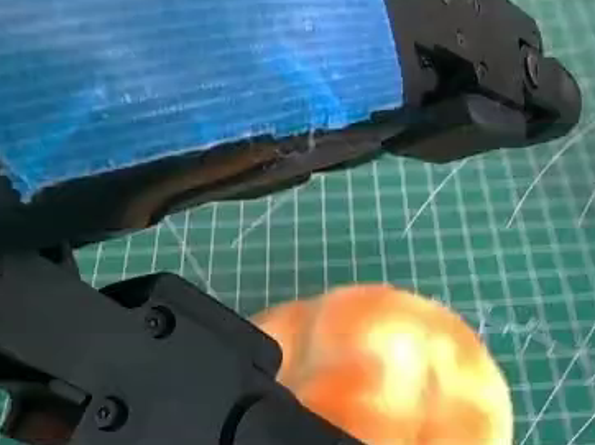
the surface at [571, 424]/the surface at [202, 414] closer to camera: The surface at [202, 414]
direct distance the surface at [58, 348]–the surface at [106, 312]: 0.7 cm
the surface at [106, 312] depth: 8.0 cm
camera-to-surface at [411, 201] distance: 22.6 cm
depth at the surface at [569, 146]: 23.4 cm
